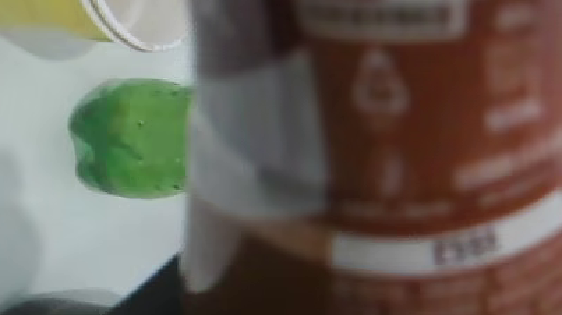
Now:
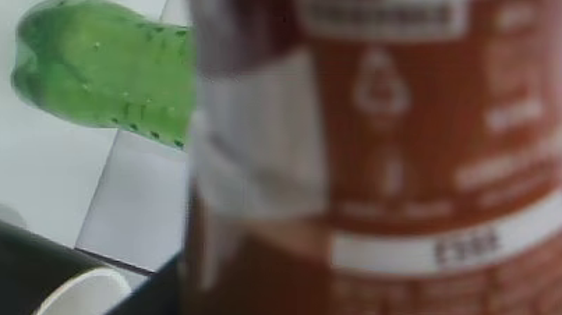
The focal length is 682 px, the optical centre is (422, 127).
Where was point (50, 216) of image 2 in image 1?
hidden
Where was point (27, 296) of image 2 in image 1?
out of view
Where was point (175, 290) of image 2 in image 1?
on the gripper
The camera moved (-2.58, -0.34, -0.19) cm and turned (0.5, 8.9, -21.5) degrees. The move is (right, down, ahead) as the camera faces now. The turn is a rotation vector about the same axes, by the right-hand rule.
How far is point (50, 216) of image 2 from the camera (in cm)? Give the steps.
In image 1: hidden, so can't triangulate
Depth: about 40.6 cm
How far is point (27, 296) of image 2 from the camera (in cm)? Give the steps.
In image 1: out of view, so can't triangulate
Depth: about 26.8 cm
